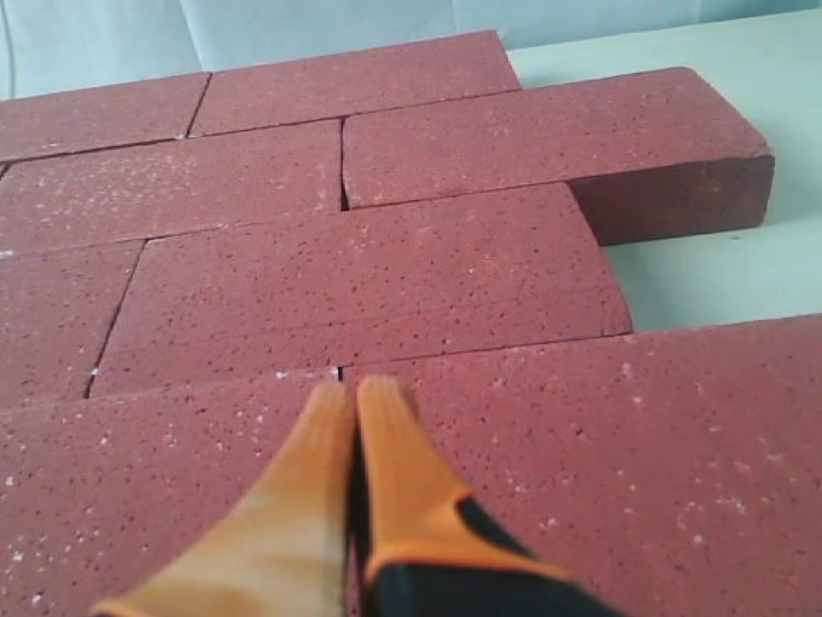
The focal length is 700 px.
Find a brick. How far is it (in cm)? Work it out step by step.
Position in the image: (658, 160)
Edges: (349, 195), (763, 140)
Size in pixels = √((763 - 349)² + (195 - 140)²) = 418 px
Actual size ≈ 23.2 cm
Distance from the camera = focal length · actual size / size in pixels = 700 · 23.2 / 418 = 38.9 cm
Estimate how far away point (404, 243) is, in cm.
36.5
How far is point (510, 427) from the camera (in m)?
0.264
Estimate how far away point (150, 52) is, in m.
0.687
